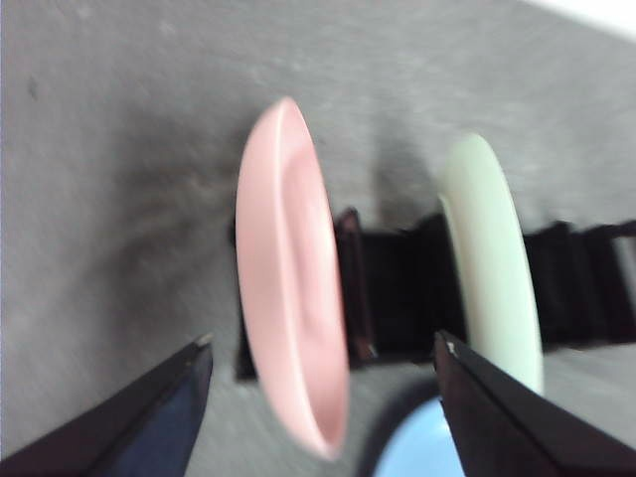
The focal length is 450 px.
* **jaw tips to the pink plate seen at (290,279) forward along the tool axis:** 7.0 centimetres.
